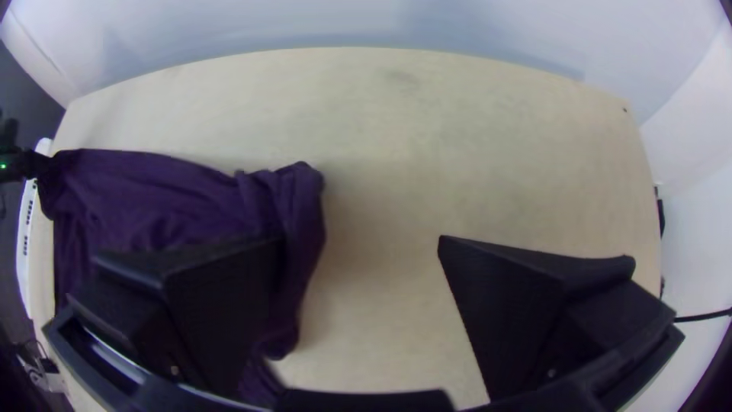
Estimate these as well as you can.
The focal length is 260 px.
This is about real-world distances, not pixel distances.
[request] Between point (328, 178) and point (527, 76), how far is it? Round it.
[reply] 22 cm
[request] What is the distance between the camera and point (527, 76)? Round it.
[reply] 22 cm
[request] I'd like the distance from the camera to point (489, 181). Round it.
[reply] 18 cm
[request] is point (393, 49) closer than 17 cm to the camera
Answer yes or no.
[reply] No
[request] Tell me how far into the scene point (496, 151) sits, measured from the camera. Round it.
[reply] 19 cm
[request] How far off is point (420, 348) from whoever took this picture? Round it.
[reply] 14 cm
